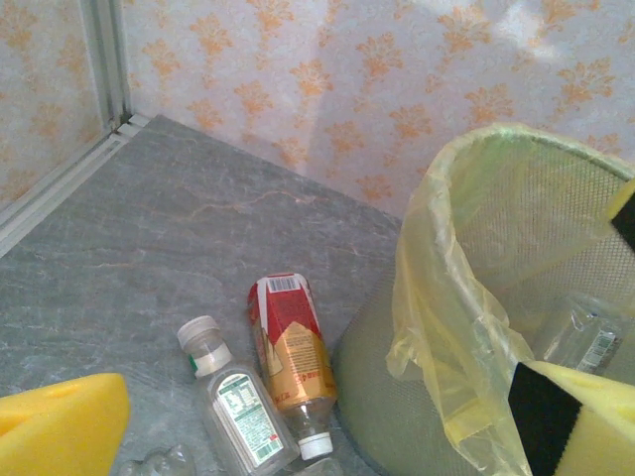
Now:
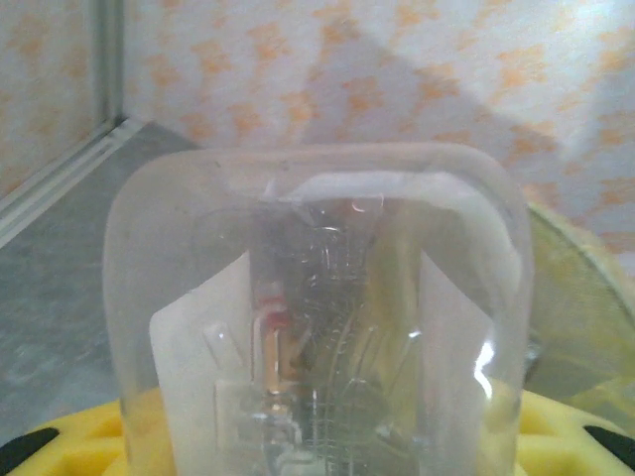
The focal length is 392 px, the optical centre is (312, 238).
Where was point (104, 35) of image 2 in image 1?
[99, 23]
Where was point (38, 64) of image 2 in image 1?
[30, 58]
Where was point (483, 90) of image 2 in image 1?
[521, 31]
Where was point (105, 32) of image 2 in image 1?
[100, 20]
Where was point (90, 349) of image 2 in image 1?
[100, 356]
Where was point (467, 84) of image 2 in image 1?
[501, 26]
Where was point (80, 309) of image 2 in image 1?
[89, 314]
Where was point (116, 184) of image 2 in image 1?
[124, 181]
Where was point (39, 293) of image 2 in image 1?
[45, 298]
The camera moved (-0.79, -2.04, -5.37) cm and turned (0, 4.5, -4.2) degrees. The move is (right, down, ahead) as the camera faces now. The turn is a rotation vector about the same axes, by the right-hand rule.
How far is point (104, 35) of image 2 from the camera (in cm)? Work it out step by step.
In image 1: (99, 23)
Lens distortion: small
With the camera's turn undone = (99, 23) rotated by (0, -4.5, 4.2) degrees = (75, -4)
Parallax in y = -4 - 35 = -39 px
Pixels from centre = -4 - 238 = -242 px
Depth = (focal length · move down - pixels from centre · move ahead) / parallax = (392 · (-2.04) - (-242) · (-5.37)) / (-39) = (-799.68 - 1299.54) / (-39) = -2099.22 / (-39) = 53.8 cm
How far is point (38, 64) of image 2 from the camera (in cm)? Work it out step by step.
In image 1: (30, 58)
Lens distortion: small
With the camera's turn undone = (30, 58) rotated by (0, -4.5, 4.2) degrees = (-4, 24)
Parallax in x = -4 - 38 = -42 px
Pixels from centre = -4 - 312 = -316 px
Depth = (focal length · move right - pixels from centre · move ahead) / parallax = (392 · (-0.79) - (-316) · (-5.37)) / (-42) = (-309.68 - 1696.92) / (-42) = -2006.6 / (-42) = 47.8 cm
